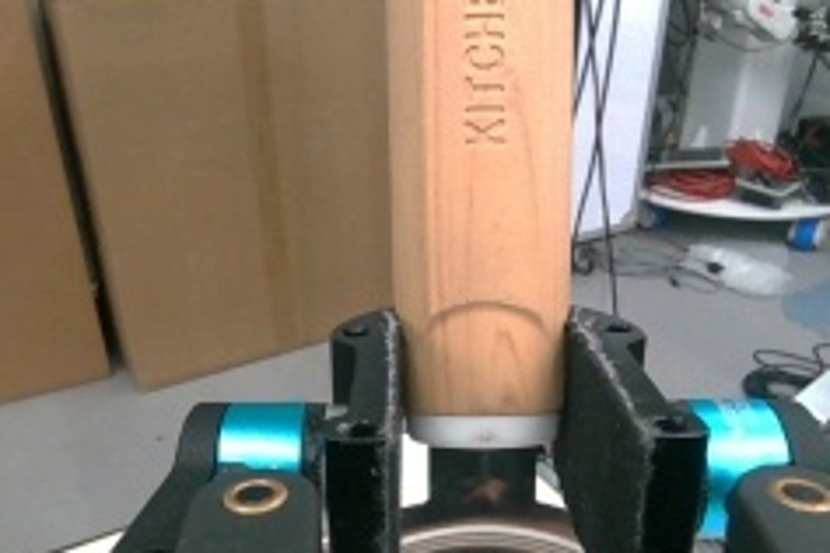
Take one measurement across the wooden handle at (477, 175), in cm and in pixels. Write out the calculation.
Real size ~ 2.4 cm
Edges: (393, 175), (569, 175)
Apparent size = 569 - 393 = 176 px
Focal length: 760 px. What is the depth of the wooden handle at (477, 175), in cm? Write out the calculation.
Depth = focal length * real size / apparent size = 760 * 2.4 / 176 = 10.4 cm
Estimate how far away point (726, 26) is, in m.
2.49
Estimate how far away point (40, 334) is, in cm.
172.8
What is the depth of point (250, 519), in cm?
6.3
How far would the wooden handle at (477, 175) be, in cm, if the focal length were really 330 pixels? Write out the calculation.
Depth = focal length * real size / apparent size = 330 * 2.4 / 176 = 4.5 cm
